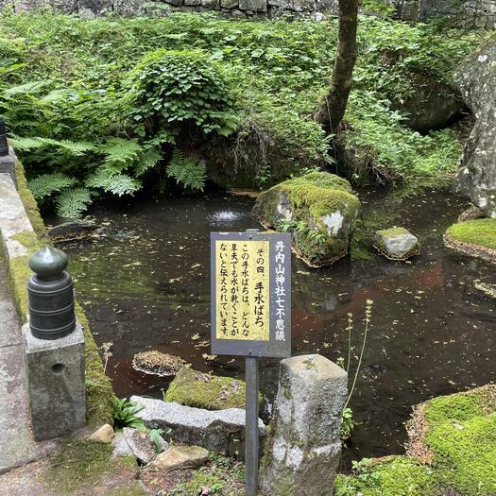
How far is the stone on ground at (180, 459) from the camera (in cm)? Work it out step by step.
Edge pixels: (151, 462), (209, 456)
Physical size ≈ 38.7 cm
Apparent size = √((209 − 151)² + (462 − 456)²) = 58 px
Focal length ≈ 530 px
Depth = focal length × physical size ÷ apparent size = 530 × 38.7 ÷ 58 = 353.6 cm
